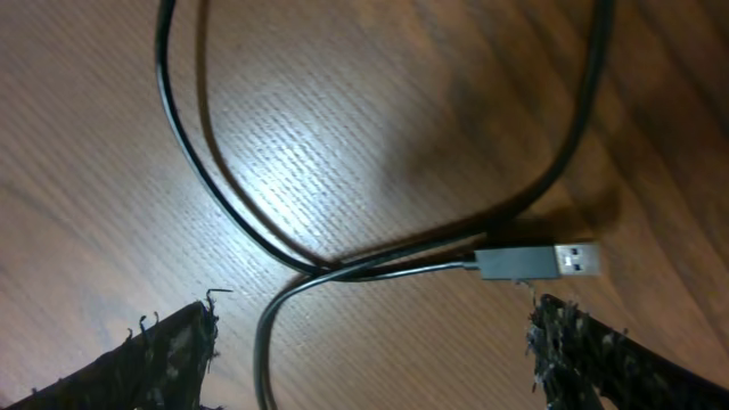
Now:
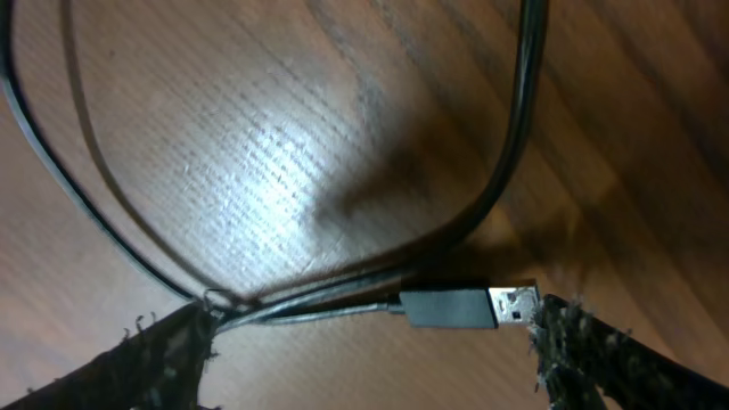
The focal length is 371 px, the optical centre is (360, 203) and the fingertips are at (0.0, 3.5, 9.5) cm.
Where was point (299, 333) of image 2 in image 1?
[374, 290]
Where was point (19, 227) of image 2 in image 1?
[126, 195]
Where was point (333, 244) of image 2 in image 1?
[414, 211]
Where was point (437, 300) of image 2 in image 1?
[508, 256]
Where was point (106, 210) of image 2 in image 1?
[211, 181]
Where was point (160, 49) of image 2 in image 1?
[282, 44]
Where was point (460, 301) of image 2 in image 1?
[528, 256]
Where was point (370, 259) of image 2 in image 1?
[447, 223]
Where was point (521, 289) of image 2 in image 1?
[583, 246]
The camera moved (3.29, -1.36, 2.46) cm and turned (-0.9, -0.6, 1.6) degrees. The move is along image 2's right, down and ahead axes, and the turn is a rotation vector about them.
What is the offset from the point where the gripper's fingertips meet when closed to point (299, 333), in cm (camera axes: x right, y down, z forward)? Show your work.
Same point in image 1: (374, 290)
Lens distortion: small
With the camera's turn undone = (374, 290) rotated by (0.9, 0.6, -1.6) degrees = (380, 283)
Shift in x = 380 − 299 = 81 px
Pixels from centre = 380 − 360 = 20 px
Depth = (focal length × move right − pixels from centre × move ahead) ÷ shift = (371 × 3.29 − 20 × 2.46) ÷ 81 = (1220.59 − 49.2) ÷ 81 = 1171.39 ÷ 81 = 14.5 cm
Right of the camera = (x − centre x) × depth ÷ focal length = (299 − 360) × 14.5 ÷ 371 = -2.4 cm
Down from the camera = (y − centre y) × depth ÷ focal length = (333 − 203) × 14.5 ÷ 371 = 5.1 cm
Offset = (right, down, depth) − fingertips = (-2.4, 5.1, 14.5) − (0.0, 3.5, 9.5) = (-2.4, 1.6, 5.0) cm
Would closing now pinch that exact spot? no
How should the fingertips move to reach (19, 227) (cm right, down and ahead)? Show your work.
Same point in image 1: (126, 195)
Lens distortion: small
With the camera's turn undone = (126, 195) rotated by (0.9, 0.6, -1.6) degrees = (131, 196)
Shift in x = 131 − 19 = 112 px
Pixels from centre = 131 − 360 = -229 px
Depth = (focal length × move right − pixels from centre × move ahead) ÷ shift = (371 × 3.29 − (-229) × 2.46) ÷ 112 = (1220.59 − (-563.34)) ÷ 112 = 1783.93 ÷ 112 = 15.9 cm
Right of the camera ≈ -14.8 cm
Down from the camera ≈ 1.0 cm
Offset = (right, down, depth) − fingertips = (-14.8, 1.0, 15.9) − (0.0, 3.5, 9.5) = (-14.8, -2.5, 6.4) cm
Would closing now pinch that exact spot? no
